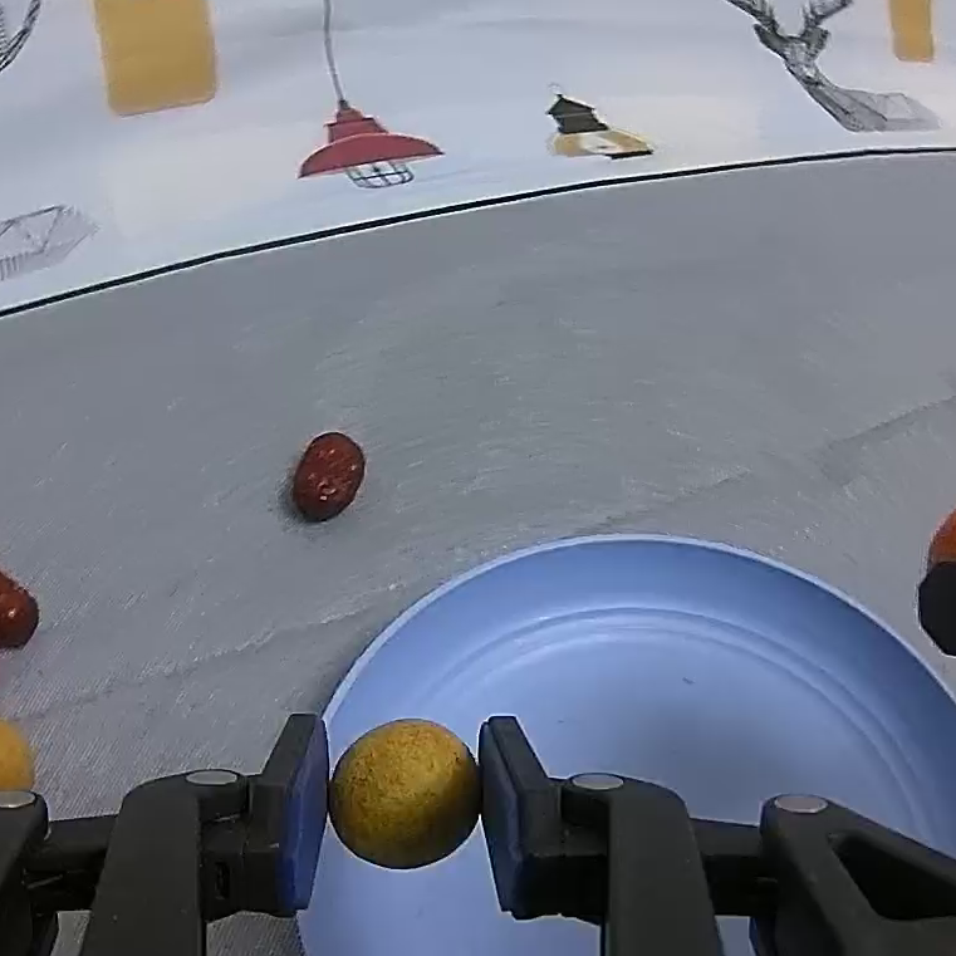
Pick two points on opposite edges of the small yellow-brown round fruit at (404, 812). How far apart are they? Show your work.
Actual size ≈ 2.3 cm
Opposite edges: (404, 720), (404, 868)
Size in pixels = 868 - 720 = 148 px
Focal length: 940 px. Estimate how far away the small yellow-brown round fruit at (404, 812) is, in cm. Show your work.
Distance from the camera = focal length · actual size / size in pixels = 940 · 2.3 / 148 = 14.6 cm
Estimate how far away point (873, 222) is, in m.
0.49
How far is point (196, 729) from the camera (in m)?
0.27
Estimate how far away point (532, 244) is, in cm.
44.3
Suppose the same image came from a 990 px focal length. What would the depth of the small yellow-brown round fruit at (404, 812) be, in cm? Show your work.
Distance from the camera = focal length · actual size / size in pixels = 990 · 2.3 / 148 = 15.4 cm
